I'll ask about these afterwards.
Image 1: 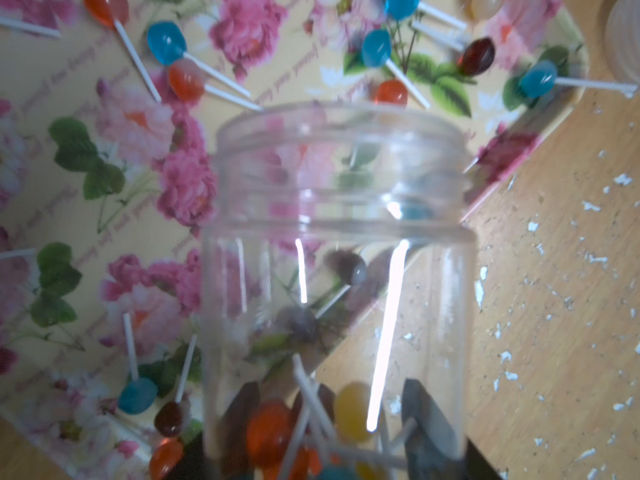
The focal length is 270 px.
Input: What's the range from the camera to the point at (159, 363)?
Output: 0.126 m.
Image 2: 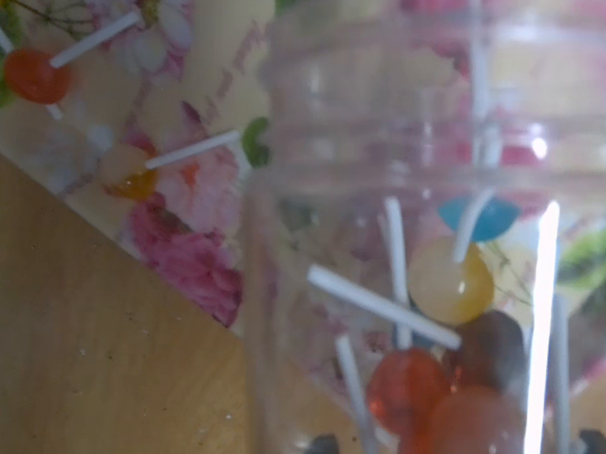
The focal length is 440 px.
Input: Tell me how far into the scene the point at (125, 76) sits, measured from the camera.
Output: Maybe 0.145 m.
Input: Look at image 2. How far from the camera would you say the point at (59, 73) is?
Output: The point at (59, 73) sits about 0.153 m away.
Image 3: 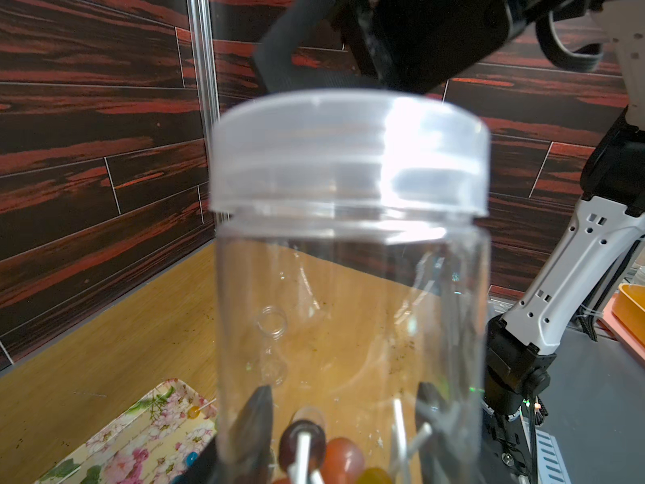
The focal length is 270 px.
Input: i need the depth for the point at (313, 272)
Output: About 0.063 m from the camera.
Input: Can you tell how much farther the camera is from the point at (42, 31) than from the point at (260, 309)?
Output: 0.357 m, approximately.
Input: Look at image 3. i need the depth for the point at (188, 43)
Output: Close to 0.652 m.
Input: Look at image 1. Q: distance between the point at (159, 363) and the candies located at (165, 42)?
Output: 0.132 m or so.
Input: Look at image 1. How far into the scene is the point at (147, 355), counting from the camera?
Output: Close to 0.126 m.
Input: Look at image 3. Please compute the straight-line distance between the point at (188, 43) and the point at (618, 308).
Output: Somewhere around 1.169 m.
